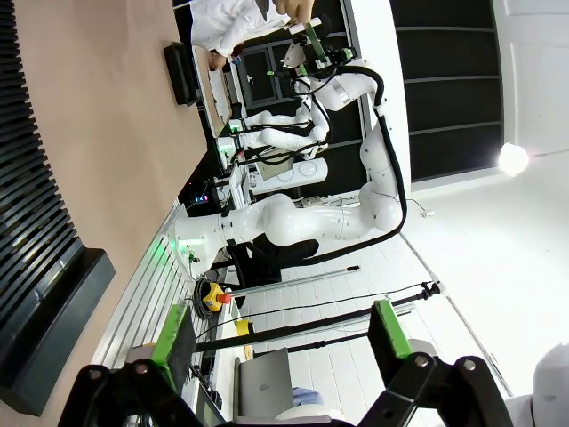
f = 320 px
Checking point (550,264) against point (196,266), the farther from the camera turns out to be point (550,264).
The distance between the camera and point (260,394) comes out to 0.99 m.
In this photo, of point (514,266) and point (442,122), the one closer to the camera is point (514,266).
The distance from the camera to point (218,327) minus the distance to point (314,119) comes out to -1.07 m.
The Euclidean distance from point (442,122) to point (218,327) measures 5.19 m.
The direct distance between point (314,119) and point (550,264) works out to 3.54 m.
